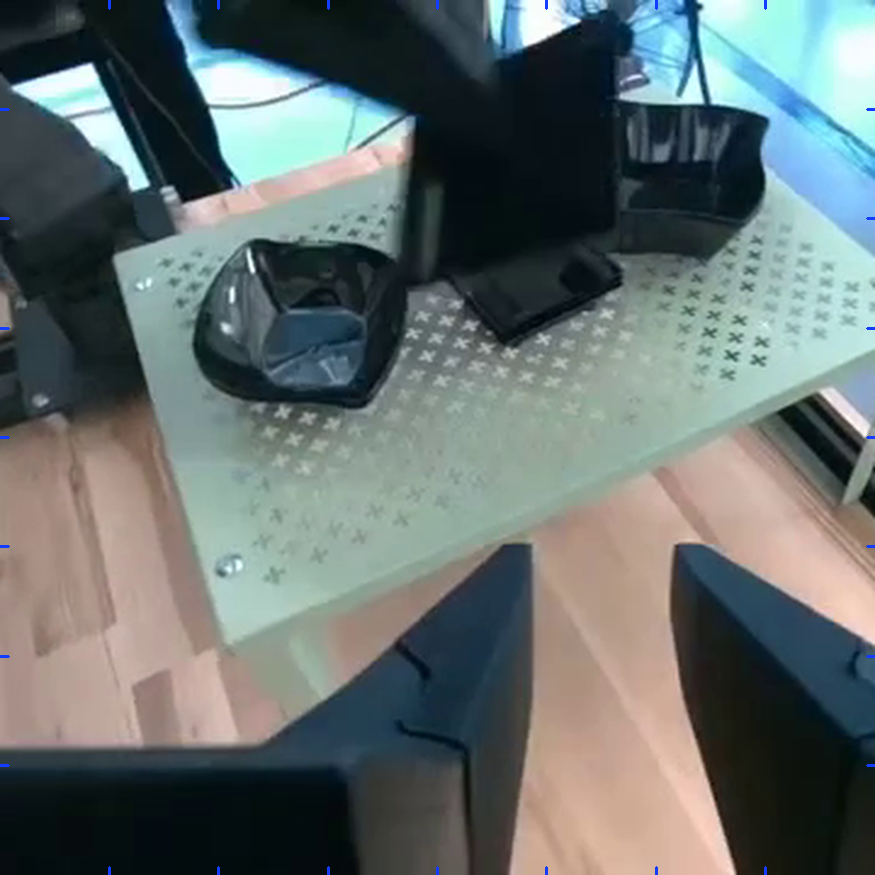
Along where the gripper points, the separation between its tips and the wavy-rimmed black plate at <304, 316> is 0.228 m.
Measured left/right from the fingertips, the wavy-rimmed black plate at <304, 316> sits 0.108 m left.
